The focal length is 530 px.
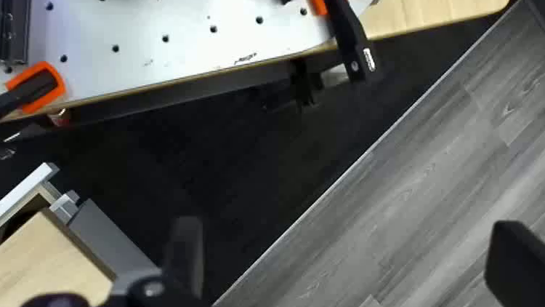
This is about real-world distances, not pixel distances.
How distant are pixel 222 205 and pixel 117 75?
0.828 m

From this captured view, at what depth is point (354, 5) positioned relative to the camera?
47.2 cm

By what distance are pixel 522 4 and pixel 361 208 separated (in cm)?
71.1

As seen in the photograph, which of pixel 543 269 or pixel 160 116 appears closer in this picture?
pixel 543 269

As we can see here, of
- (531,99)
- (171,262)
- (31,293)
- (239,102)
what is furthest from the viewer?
(531,99)

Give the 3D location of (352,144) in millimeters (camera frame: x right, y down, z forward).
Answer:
(196, -21, 1329)

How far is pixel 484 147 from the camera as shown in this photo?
4.756 ft

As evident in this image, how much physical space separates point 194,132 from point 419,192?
0.602 m

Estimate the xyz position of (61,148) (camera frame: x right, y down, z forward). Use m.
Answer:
(-0.453, -0.010, 1.124)

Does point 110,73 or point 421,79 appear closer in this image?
point 110,73

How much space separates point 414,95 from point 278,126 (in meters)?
0.373

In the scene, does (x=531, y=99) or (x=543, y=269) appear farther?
(x=531, y=99)

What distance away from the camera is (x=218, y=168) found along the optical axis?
1.224 metres

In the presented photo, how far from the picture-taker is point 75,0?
40.5cm

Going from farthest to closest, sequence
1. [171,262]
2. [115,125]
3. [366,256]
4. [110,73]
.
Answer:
1. [366,256]
2. [115,125]
3. [110,73]
4. [171,262]

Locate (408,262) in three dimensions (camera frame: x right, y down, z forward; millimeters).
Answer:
(347, 282, 1374)

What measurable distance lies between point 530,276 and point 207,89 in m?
1.016

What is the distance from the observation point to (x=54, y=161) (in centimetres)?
112.0

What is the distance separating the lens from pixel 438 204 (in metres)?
1.405

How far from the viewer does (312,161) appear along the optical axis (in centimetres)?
129.5

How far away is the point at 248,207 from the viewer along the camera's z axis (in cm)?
124.4

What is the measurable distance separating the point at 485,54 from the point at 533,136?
0.263 metres

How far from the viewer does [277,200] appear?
1.266 meters
